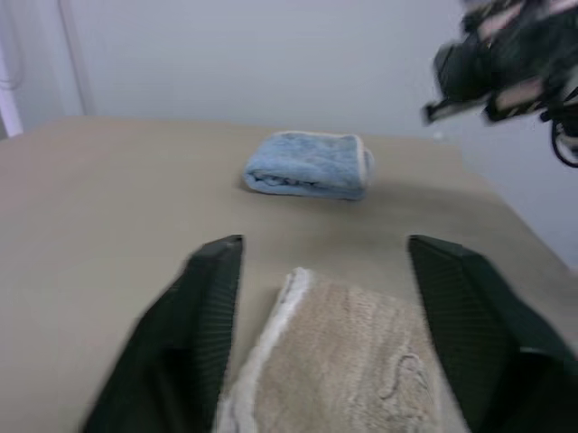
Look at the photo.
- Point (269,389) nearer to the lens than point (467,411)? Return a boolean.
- false
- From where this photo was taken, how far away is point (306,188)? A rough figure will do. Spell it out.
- forty-four centimetres
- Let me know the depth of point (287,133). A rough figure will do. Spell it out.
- fifty-two centimetres
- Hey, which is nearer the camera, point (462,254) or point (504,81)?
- point (462,254)
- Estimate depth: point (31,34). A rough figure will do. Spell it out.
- eighty-three centimetres
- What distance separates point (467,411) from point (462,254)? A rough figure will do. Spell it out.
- three centimetres
